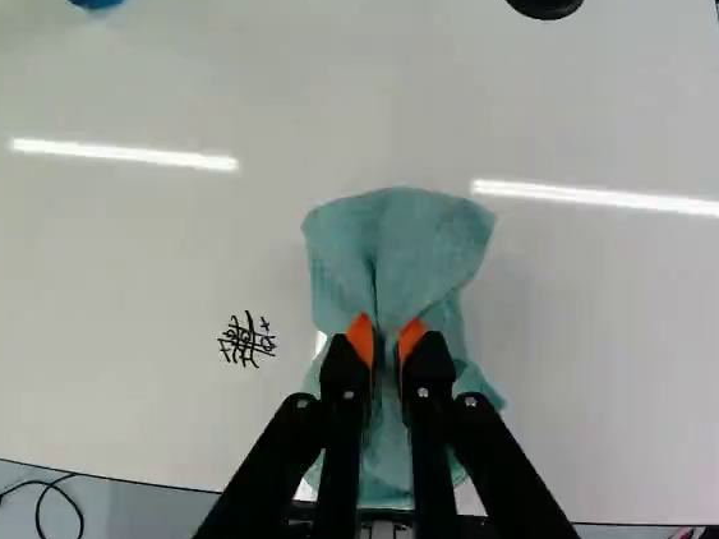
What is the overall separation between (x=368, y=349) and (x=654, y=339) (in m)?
0.273

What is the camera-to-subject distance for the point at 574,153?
10.43 inches

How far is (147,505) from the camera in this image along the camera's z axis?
1030 mm

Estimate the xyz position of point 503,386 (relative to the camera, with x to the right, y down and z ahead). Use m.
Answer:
(0.122, 0.099, 0.248)

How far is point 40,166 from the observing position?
0.312m

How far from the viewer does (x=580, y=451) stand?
236 millimetres

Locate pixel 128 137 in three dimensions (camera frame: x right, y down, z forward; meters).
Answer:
(-0.221, -0.127, 0.307)

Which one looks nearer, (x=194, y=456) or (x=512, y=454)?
(x=512, y=454)

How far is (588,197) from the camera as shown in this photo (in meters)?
0.259

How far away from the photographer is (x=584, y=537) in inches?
34.85

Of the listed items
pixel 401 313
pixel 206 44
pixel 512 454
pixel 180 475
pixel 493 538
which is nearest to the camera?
pixel 512 454

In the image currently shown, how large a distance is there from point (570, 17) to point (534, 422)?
38.6 cm

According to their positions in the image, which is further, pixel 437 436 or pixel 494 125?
pixel 494 125

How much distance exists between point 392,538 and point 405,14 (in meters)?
0.811

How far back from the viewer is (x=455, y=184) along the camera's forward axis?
0.272 m

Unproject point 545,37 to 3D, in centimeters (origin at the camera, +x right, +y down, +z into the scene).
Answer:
(18.3, -22.8, 28.0)

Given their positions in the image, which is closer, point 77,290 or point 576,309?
point 576,309

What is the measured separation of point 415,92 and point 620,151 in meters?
0.199

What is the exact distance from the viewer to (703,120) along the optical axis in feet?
0.842

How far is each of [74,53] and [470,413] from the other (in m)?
0.485

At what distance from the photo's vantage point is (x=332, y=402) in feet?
0.406

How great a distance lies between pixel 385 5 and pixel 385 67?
68 millimetres

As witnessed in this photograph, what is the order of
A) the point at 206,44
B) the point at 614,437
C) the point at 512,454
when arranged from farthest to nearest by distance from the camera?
the point at 206,44 > the point at 614,437 > the point at 512,454
